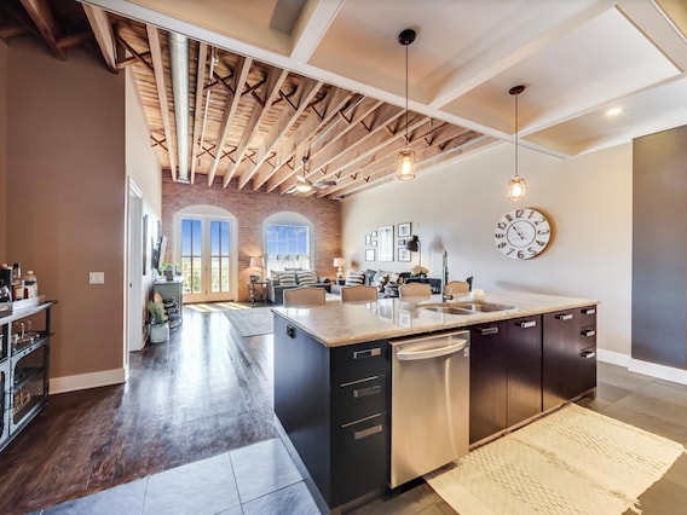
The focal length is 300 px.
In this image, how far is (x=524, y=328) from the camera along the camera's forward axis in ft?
7.41

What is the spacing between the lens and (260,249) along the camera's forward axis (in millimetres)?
8590

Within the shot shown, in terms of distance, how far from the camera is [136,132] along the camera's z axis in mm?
3468

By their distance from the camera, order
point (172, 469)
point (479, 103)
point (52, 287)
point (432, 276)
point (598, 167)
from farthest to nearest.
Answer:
point (432, 276), point (598, 167), point (479, 103), point (52, 287), point (172, 469)

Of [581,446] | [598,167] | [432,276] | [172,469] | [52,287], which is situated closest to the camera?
[172,469]

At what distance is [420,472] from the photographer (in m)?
1.70

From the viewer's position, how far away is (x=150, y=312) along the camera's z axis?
4340 mm

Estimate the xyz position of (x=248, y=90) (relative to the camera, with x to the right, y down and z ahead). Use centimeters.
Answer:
(-107, -187, 324)

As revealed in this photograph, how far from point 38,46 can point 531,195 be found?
6.08 meters

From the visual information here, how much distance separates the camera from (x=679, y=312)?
3354mm

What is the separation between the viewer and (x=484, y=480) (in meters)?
1.79

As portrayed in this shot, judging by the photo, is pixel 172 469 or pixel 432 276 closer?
pixel 172 469

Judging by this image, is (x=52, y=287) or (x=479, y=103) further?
(x=479, y=103)

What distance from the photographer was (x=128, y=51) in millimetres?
2706

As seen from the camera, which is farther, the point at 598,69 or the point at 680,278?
the point at 680,278

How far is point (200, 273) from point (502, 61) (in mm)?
7991

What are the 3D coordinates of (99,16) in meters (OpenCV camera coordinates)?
(-1.90, -1.87, 2.18)

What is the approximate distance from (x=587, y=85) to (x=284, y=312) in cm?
339

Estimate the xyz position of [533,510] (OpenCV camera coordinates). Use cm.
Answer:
(98, 131, 159)

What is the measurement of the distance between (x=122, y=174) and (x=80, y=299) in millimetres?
1294

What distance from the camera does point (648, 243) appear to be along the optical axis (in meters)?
3.54

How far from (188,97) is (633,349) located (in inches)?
236

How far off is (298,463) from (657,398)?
3.42m
